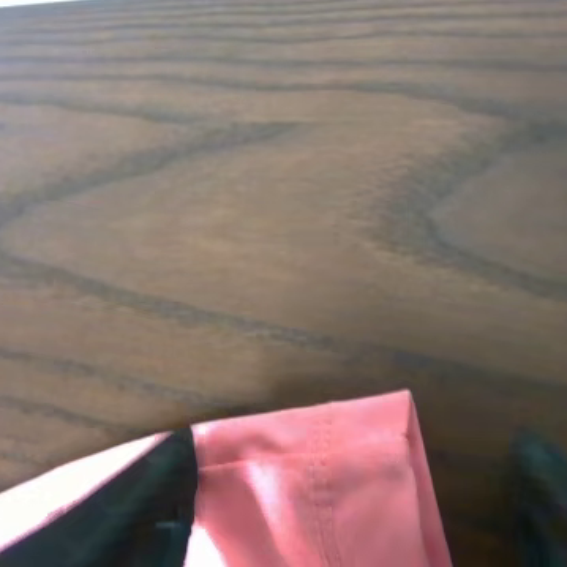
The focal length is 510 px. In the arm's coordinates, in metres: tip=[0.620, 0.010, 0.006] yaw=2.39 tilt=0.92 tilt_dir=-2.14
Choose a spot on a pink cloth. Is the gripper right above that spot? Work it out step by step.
Pink cloth: pixel (316, 490)
Spot straight below the gripper: (351, 468)
Offset right in the picture ≈ -0.004 m
Offset up in the picture ≈ -0.004 m
Picture right, in the arm's axes = (cos(yaw), sin(yaw)) = (cos(2.39), sin(2.39)) = (-0.731, 0.683)
Picture up, in the arm's axes = (-sin(yaw), cos(yaw)) = (-0.683, -0.731)
Move = offset right × picture right + offset up × picture up = -0.004 × (-0.731, 0.683) + (-0.004) × (-0.683, -0.731) = (0.006, 0.000) m
New position = tip + move = (0.620, 0.010) + (0.006, 0.000) = (0.626, 0.010) m
Length of the move = √(0.006² + 0.000²) = 0.006 m
Lined up (within 0.02 m)? 0.006 < 0.02, so yes
